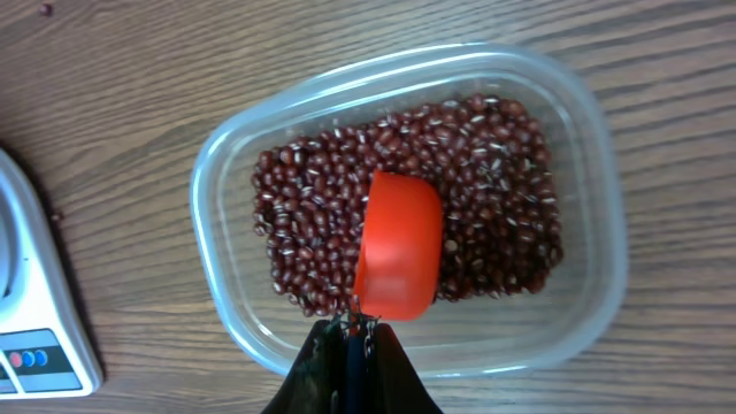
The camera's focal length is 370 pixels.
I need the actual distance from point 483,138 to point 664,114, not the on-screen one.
8.9cm

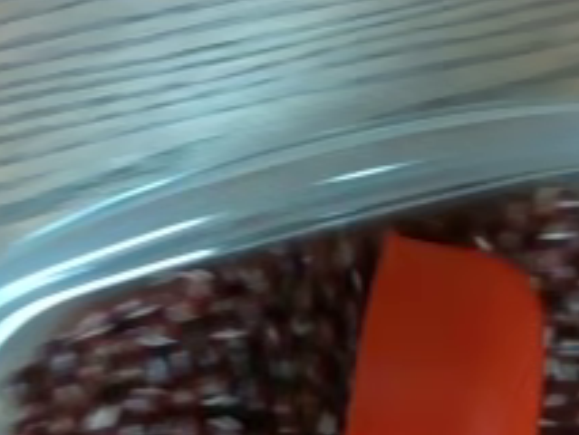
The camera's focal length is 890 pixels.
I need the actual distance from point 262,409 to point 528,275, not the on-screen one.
5.8cm

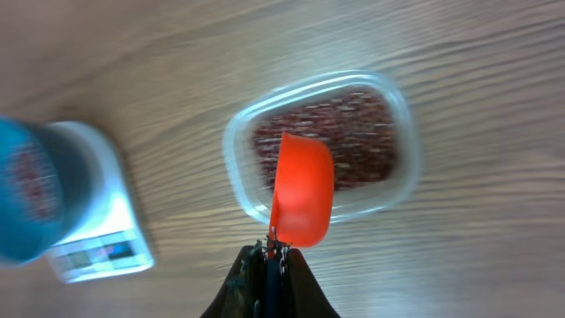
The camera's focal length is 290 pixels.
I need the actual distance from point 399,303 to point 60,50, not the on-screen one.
53.3cm

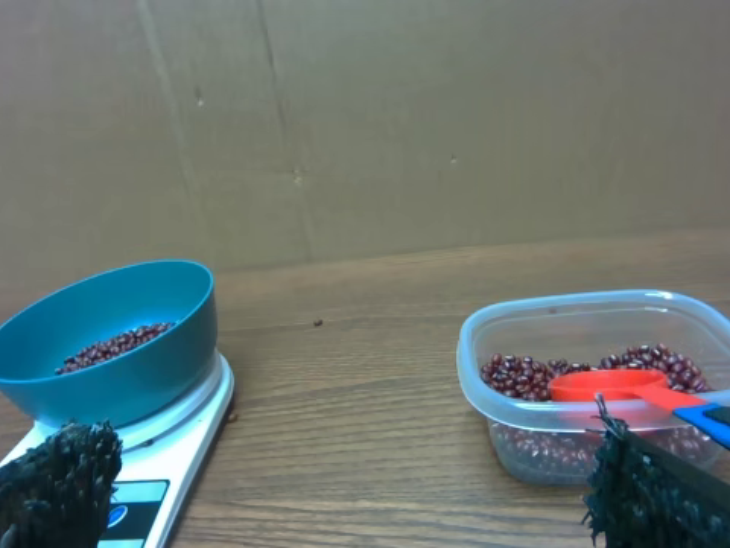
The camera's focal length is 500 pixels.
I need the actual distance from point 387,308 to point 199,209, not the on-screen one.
29.5cm

